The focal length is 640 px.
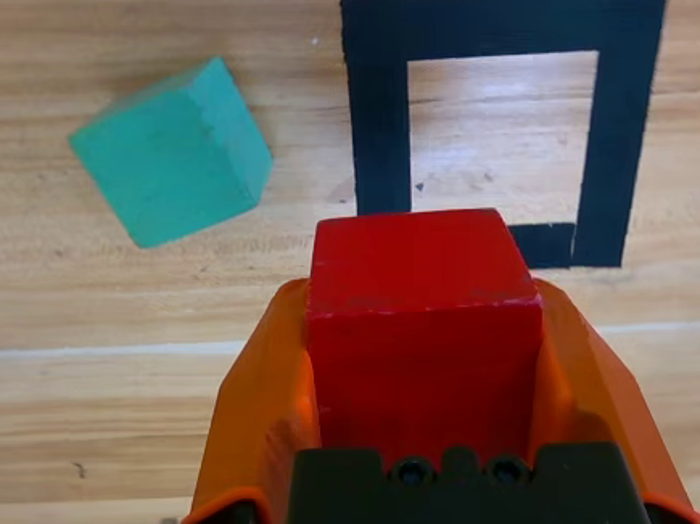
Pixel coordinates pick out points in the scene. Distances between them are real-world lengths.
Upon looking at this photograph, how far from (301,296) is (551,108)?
5.03 inches

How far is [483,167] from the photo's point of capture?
222 millimetres

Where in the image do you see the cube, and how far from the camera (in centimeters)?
[422,327], 10.6 centimeters

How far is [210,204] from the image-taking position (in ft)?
0.614

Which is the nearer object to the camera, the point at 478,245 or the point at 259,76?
the point at 478,245

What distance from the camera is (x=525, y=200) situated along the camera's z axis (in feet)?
0.747

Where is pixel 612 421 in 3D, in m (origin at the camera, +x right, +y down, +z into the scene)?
(0.039, 0.024, 0.092)

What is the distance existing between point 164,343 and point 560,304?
0.608 feet

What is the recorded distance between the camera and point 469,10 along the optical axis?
197 millimetres

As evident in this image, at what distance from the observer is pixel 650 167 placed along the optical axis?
22.1 centimetres

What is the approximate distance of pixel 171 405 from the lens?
279mm

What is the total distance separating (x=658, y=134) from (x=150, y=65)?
6.82 inches

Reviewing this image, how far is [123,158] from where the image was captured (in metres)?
0.181

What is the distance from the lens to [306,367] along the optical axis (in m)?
0.109

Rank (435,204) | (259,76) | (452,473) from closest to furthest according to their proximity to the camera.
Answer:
(452,473), (259,76), (435,204)

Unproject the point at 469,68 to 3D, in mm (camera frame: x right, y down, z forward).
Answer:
(39, -63, 206)

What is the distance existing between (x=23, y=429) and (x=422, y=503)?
27.0 centimetres

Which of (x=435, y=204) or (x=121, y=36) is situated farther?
(x=435, y=204)
